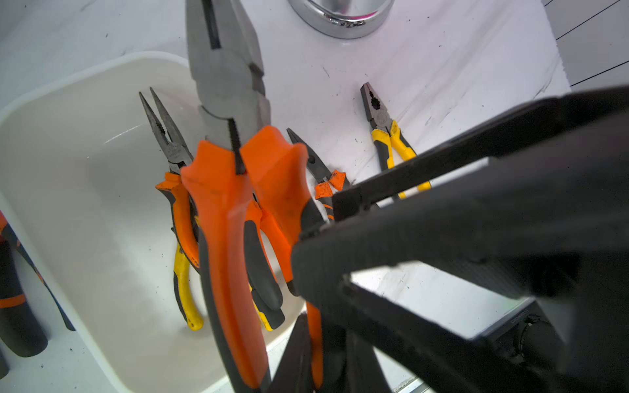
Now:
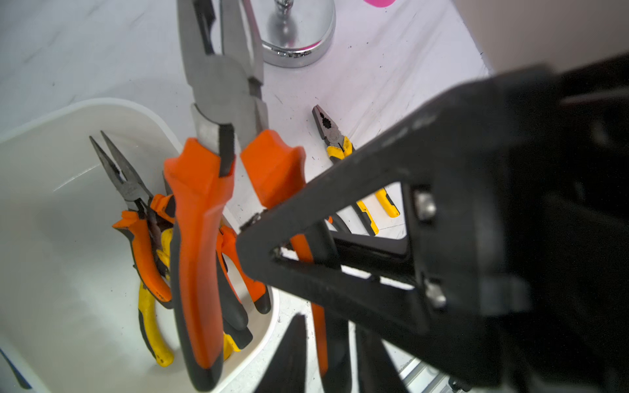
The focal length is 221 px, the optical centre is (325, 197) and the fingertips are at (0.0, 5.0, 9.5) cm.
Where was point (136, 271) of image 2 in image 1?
[174, 234]
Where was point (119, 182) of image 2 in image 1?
[164, 142]
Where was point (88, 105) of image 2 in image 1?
[139, 58]
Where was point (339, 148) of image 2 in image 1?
[386, 133]
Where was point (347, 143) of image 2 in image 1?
[395, 127]
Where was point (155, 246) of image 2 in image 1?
[194, 212]
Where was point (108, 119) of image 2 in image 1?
[158, 74]
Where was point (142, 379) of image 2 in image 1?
[172, 339]
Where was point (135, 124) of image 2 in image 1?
[183, 84]
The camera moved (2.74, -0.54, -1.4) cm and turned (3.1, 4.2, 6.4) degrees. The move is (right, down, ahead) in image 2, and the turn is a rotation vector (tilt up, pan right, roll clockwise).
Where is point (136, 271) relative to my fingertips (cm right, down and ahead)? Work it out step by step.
Same point in image 1: (174, 234)
Lens distortion: small
With the camera's turn undone = (174, 234) rotated by (-3.1, -4.2, -6.4) degrees = (153, 268)
Parallax in x = 153 - 136 = 17 px
Pixels from centre = 153 - 325 = -172 px
Depth = (focal length * move right - pixels from centre * move ahead) / parallax = (221 * 2.74 - (-172) * (-1.4)) / 17 = (605.54 - 240.8) / 17 = 364.74 / 17 = 21.5 cm
Right of the camera ~ -18.5 cm
Down from the camera ~ 6.8 cm
Offset = (right, down, depth) - fingertips = (-18.5, 6.8, 21.5) - (0.0, 5.0, 9.5) = (-18.5, 1.8, 12.0) cm
Between the fingers? no
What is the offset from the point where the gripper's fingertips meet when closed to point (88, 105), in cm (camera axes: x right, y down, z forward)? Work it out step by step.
Same point in image 1: (139, 58)
Lens distortion: small, but non-square pixels can throw off triangulation
Depth ~ 17.7 cm
Right of the camera ~ -19.1 cm
Down from the camera ~ -6.9 cm
Offset = (right, down, depth) - fingertips = (-19.1, -6.9, 17.7) - (0.0, 5.0, 9.5) = (-19.1, -11.9, 8.2) cm
Between the fingers? no
